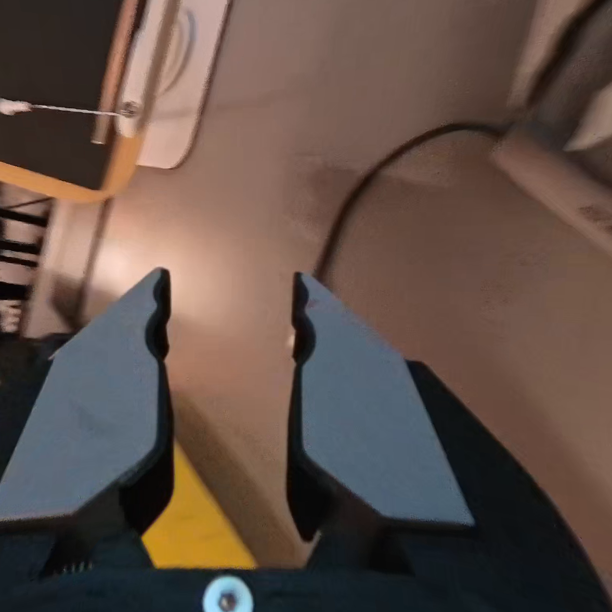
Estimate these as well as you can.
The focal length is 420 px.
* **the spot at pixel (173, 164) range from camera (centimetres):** 40.2
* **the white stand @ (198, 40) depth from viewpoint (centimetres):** 39.7
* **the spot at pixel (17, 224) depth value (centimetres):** 281.3
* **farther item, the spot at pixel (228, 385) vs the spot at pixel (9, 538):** spot at pixel (228, 385)
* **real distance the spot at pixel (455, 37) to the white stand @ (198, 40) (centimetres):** 25.8
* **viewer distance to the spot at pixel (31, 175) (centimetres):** 28.8
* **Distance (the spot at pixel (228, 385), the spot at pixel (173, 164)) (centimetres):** 22.8
